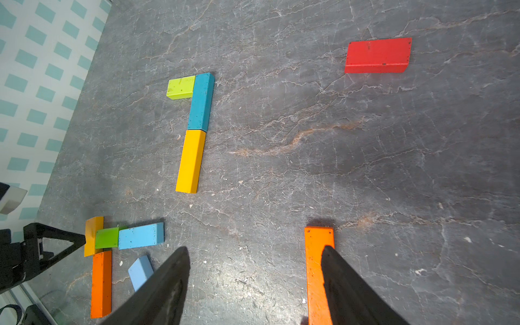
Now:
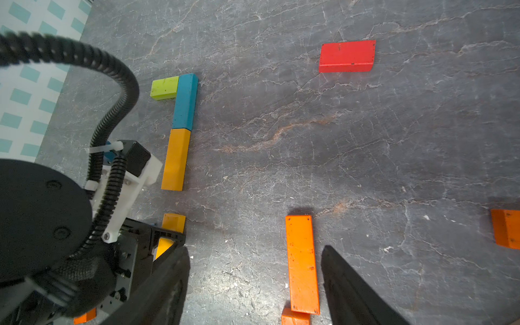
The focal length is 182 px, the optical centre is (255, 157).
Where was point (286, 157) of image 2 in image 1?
[305, 163]
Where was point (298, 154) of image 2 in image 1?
[319, 161]
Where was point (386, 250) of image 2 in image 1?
[418, 273]
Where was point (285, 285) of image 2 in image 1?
[302, 300]
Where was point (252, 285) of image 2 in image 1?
[267, 297]
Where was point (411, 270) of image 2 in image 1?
[448, 298]
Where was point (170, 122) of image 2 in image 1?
[186, 122]
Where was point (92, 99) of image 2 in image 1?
[111, 97]
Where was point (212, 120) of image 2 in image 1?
[228, 121]
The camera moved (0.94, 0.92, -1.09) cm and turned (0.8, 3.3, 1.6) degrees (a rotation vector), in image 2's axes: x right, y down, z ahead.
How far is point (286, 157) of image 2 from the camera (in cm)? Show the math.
In image 1: (305, 163)
Lens distortion: small
Corrected for the turn = (305, 163) rotated by (-0.8, -3.3, -1.6) degrees = (294, 164)
Disparity in x = 294 − 286 = 8 px, too small to triangulate
Depth by eye ≈ 23.8 cm
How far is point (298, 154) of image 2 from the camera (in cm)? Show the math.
In image 1: (319, 161)
Lens distortion: small
Corrected for the turn = (319, 161) rotated by (-0.8, -3.3, -1.6) degrees = (308, 162)
Disparity in x = 308 − 298 = 10 px
Pixels from centre = 308 − 255 = 53 px
Depth = (focal length × move right − pixels from centre × move ahead) ÷ disparity = (182 × 0.94 − 53 × (-1.09)) ÷ 10 = (171.08 − (-57.77)) ÷ 10 = 228.85 ÷ 10 = 22.9 cm
